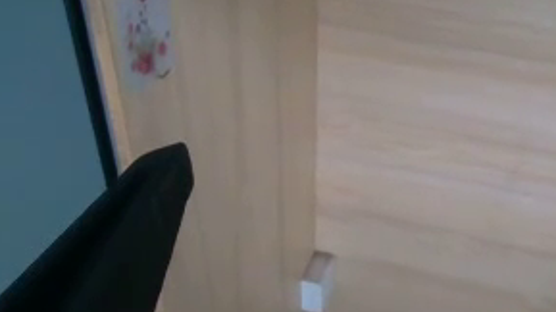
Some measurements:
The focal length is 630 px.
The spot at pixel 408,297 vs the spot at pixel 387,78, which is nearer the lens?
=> The spot at pixel 387,78
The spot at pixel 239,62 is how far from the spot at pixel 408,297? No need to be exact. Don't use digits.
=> Twenty-five inches
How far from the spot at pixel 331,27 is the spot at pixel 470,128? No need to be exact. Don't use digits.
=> Ten inches
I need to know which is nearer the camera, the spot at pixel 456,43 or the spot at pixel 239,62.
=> The spot at pixel 239,62
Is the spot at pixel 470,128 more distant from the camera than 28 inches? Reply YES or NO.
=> YES
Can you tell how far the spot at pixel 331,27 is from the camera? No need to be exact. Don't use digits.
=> Thirty-five inches
